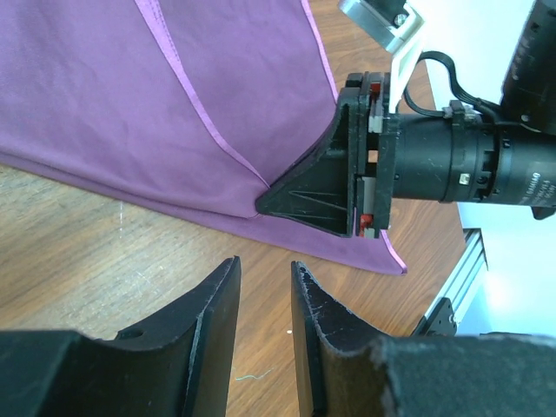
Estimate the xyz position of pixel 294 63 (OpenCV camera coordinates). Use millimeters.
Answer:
(11, -149, 340)

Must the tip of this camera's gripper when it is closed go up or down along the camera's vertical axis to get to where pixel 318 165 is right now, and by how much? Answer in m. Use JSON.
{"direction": "up", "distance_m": 0.056}

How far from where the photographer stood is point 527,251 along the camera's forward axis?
2.063 feet

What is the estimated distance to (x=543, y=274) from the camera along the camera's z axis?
62.9 centimetres

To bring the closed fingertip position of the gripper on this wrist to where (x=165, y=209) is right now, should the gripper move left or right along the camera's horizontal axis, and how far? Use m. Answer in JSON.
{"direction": "left", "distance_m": 0.078}

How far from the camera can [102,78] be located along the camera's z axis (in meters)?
0.221

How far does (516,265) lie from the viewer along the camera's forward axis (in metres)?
0.656

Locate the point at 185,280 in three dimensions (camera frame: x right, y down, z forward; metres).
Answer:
(-0.075, 0.052, 0.257)

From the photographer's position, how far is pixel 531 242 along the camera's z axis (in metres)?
0.619

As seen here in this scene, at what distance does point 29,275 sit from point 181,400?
182mm

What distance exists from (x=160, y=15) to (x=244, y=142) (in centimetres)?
11.4

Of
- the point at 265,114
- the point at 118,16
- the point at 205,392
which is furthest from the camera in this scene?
the point at 265,114

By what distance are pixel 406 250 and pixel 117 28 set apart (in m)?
0.426

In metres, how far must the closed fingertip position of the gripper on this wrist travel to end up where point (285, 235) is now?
0.174

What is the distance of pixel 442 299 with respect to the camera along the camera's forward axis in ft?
1.811

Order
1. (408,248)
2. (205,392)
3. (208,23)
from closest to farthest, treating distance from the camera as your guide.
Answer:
(205,392), (208,23), (408,248)

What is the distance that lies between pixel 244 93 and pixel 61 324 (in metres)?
0.221

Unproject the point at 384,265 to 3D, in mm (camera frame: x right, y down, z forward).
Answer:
(129, 69, 432)

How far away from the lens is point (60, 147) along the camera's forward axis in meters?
0.203

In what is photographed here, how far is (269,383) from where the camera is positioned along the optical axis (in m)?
0.310

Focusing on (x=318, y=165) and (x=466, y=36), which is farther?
(x=466, y=36)

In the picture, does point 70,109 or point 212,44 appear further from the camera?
point 212,44

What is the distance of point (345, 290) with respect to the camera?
388 mm

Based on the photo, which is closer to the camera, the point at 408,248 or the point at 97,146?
the point at 97,146

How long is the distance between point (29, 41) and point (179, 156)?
0.108 m

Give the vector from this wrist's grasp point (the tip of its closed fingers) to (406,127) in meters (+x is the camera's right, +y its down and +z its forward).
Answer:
(0.083, -0.075, 0.057)

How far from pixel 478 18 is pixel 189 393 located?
64.4 centimetres
